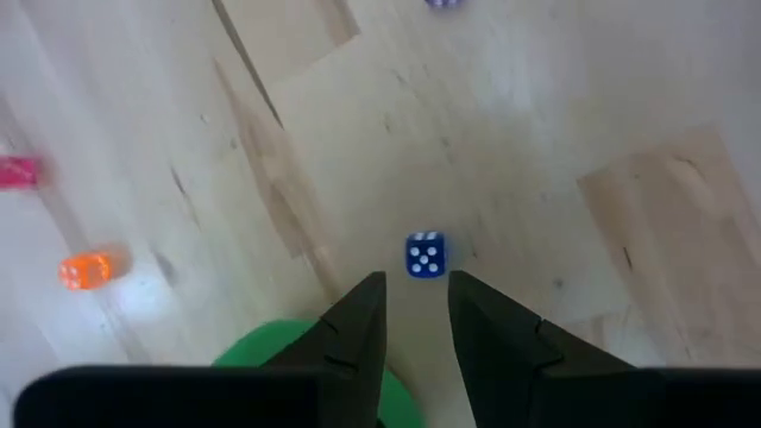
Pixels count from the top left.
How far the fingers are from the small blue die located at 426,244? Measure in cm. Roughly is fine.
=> 3
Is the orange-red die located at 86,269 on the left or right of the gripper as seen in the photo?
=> left
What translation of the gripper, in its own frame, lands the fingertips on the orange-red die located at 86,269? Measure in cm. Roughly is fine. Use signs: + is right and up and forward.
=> -15, -3, 6
